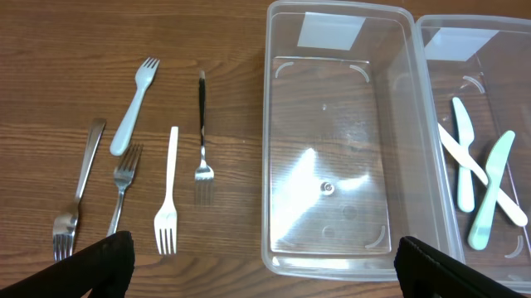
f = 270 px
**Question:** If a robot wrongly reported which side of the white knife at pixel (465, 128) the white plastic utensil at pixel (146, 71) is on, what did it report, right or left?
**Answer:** Right

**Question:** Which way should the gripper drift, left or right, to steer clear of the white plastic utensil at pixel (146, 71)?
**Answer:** Right

